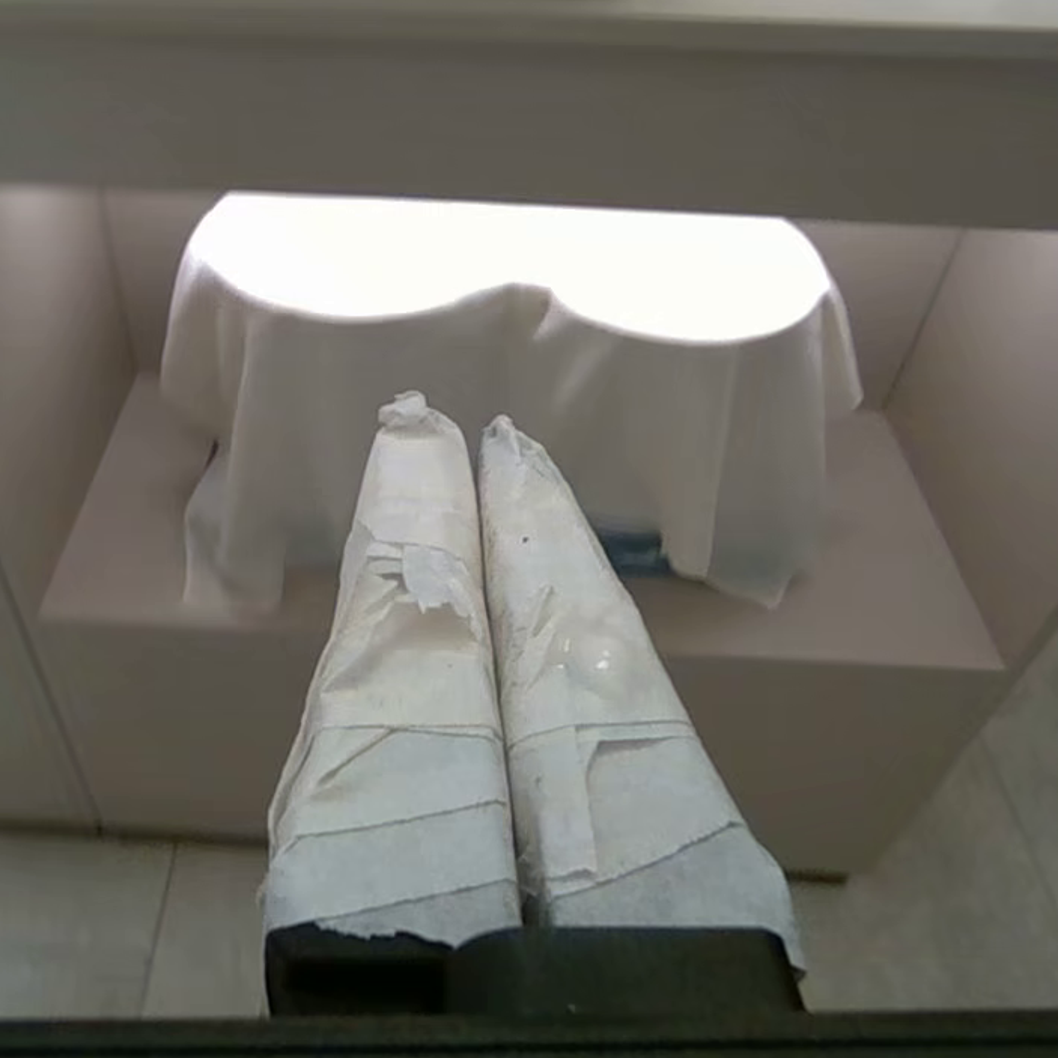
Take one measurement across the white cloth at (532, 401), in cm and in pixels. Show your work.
Real size ≈ 59.1 cm
Edges: (167, 401), (857, 401)
Apparent size = 857 − 167 = 690 px
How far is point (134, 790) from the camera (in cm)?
102.8
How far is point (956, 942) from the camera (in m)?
1.070
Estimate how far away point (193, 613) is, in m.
0.839
